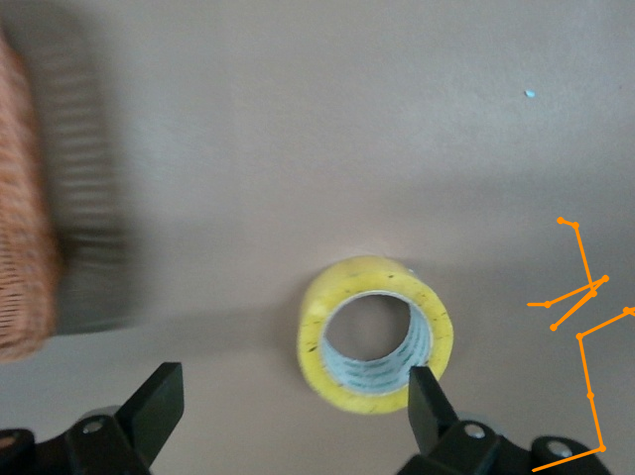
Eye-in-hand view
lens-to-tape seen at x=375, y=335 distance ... 32.3 centimeters.
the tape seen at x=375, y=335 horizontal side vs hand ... Right.
